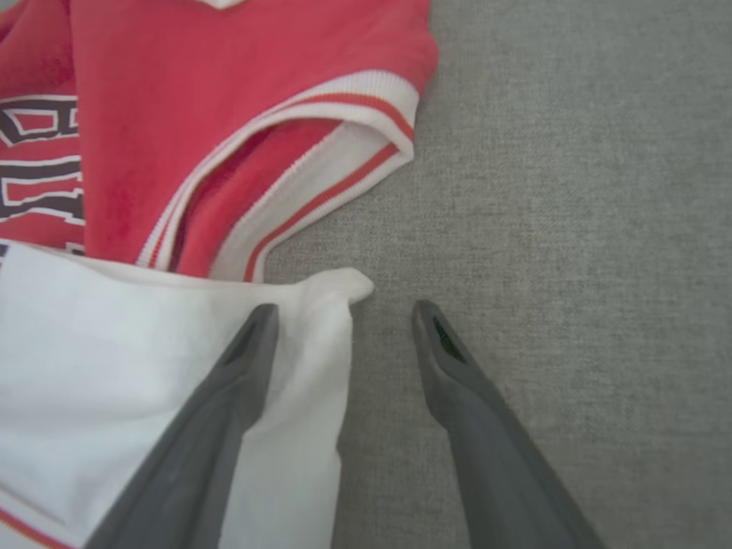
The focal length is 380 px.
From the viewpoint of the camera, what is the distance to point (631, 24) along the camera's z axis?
12.1 centimetres

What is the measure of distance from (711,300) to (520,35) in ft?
0.317

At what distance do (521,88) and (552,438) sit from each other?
0.102m

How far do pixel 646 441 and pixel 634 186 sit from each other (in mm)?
69

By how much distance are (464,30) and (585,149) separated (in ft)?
0.184

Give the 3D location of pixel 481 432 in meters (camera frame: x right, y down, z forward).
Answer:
(0.022, 0.030, 0.070)

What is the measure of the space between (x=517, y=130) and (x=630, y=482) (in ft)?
0.331

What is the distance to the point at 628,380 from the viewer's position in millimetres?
94

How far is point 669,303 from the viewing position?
3.82 inches

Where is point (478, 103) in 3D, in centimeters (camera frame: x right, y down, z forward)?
(3.5, -5.3, 11.9)

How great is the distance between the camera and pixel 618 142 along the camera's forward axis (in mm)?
110

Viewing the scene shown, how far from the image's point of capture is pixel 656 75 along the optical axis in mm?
115

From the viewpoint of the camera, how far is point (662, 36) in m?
0.119

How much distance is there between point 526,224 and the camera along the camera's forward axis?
10.7cm

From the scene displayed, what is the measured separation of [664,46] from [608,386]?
10.7 cm

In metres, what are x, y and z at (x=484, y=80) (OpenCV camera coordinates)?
(0.037, -0.061, 0.121)

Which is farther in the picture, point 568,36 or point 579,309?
point 568,36

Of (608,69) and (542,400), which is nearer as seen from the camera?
(542,400)

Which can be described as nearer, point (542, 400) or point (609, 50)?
point (542, 400)

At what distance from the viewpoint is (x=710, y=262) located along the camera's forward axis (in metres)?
0.099

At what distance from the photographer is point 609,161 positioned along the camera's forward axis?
4.29 inches
